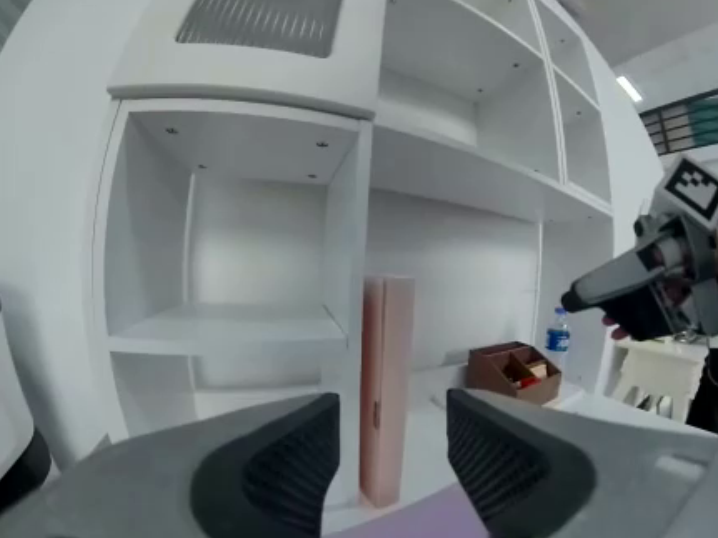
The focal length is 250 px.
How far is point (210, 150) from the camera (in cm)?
27.4
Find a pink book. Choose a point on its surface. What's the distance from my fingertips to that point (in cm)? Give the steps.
Where the fingertips would meet: pixel (413, 389), depth ≈ 11.0 cm
Pink book: pixel (388, 297), depth ≈ 26.9 cm
Ahead = object depth - fingertip depth = 26.9 - 11.0 = 15.9 cm
Right of the fingertips ≈ -1.6 cm
Down from the fingertips ≈ -2.8 cm
Distance = √(ahead² + right² + down²) = √(15.9² + (-1.6)² + (-2.8)²) = 16.2 cm
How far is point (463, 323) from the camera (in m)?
0.69
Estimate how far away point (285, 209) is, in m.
0.46
